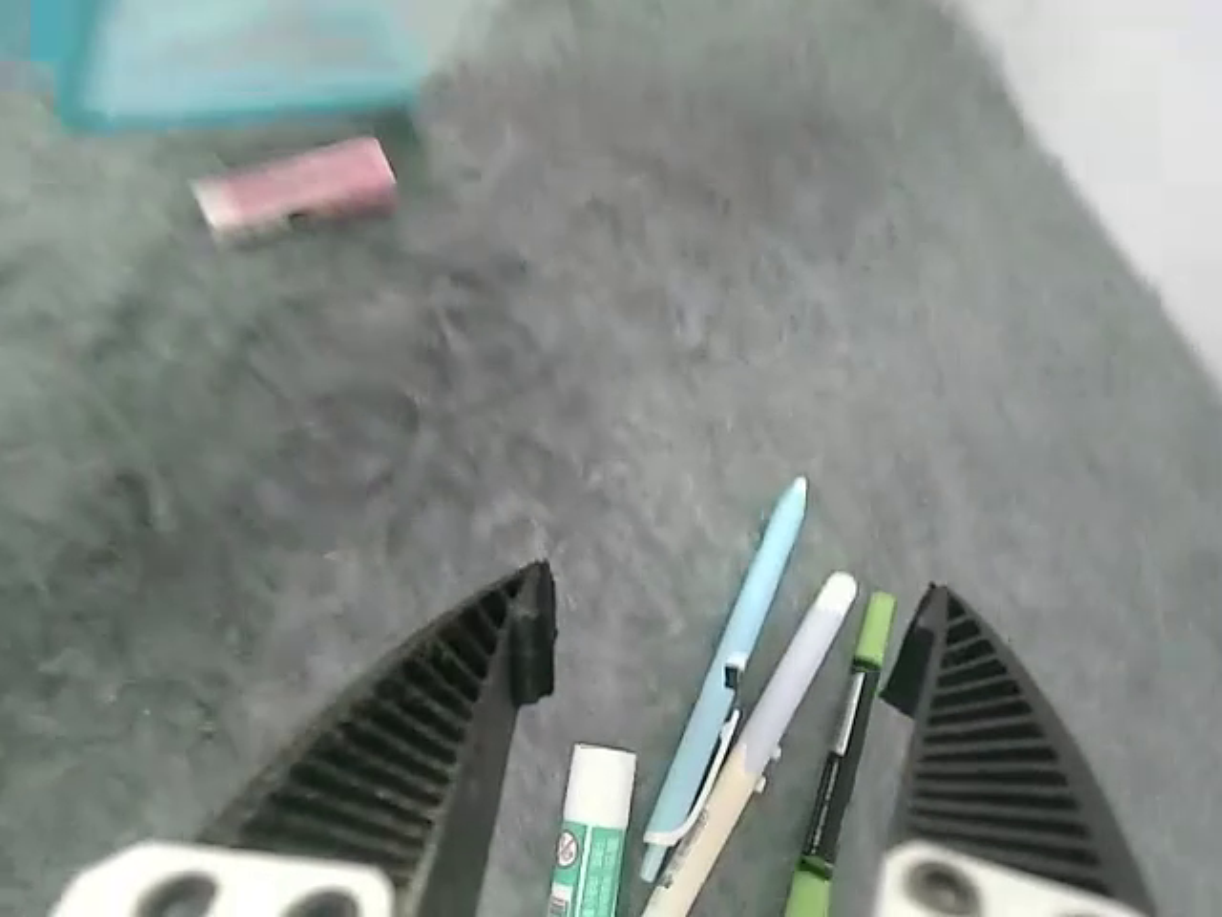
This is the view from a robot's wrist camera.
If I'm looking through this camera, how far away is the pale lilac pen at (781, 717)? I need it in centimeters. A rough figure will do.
29cm
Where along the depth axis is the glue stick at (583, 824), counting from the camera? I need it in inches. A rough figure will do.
10in
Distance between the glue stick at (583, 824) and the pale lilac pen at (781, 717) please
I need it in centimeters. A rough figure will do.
7cm
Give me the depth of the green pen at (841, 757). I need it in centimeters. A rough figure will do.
30cm
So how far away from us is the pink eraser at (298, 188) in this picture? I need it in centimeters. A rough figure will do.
28cm
